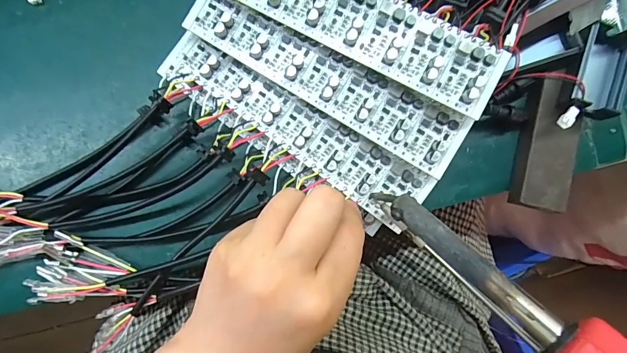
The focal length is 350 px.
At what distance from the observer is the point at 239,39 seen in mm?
208

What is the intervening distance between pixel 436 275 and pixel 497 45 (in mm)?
210

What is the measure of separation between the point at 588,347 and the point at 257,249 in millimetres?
131

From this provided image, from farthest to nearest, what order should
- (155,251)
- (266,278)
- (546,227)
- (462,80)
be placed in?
1. (546,227)
2. (155,251)
3. (462,80)
4. (266,278)

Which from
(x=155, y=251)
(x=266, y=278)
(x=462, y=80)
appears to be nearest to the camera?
(x=266, y=278)

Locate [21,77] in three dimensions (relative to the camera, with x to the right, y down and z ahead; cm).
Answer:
(-18.7, -6.3, 22.6)

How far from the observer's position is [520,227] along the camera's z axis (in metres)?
0.698

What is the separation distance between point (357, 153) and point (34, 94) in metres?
0.210

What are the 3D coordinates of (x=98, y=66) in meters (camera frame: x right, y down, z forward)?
(-0.141, -0.072, 0.231)

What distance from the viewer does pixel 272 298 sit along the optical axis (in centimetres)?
14.5

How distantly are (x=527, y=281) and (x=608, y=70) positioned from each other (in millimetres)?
869

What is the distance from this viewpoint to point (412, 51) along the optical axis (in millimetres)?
195

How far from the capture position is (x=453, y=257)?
0.529 feet

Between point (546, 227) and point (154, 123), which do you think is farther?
point (546, 227)

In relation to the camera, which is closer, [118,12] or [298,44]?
[298,44]

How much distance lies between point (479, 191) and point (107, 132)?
0.807ft

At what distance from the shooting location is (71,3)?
233 millimetres

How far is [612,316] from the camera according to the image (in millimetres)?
784

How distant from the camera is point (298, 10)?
0.198 meters

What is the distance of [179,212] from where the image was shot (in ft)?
0.746

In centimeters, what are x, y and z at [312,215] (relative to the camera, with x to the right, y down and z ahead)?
(0.0, 1.7, 15.1)

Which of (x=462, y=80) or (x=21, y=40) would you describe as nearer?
(x=462, y=80)

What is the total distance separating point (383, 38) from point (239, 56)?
3.29 inches
